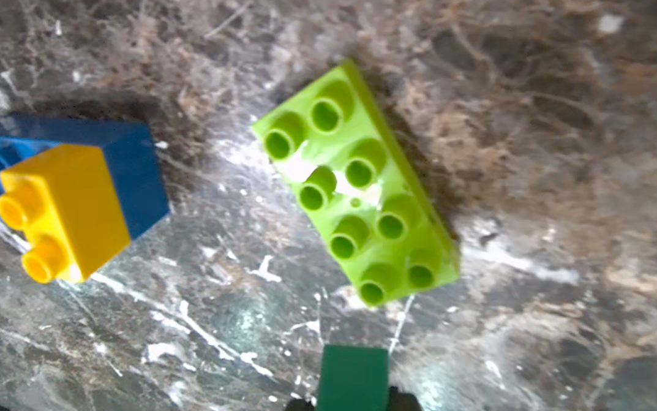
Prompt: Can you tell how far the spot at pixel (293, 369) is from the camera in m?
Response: 0.173

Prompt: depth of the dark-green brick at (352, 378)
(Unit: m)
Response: 0.093

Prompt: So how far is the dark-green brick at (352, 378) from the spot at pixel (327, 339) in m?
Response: 0.066

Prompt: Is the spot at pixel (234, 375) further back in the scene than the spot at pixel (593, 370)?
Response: yes

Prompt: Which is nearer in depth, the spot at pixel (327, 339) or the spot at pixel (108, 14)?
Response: spot at pixel (108, 14)

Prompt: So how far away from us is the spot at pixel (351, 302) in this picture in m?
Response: 0.146

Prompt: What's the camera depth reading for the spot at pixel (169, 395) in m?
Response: 0.215

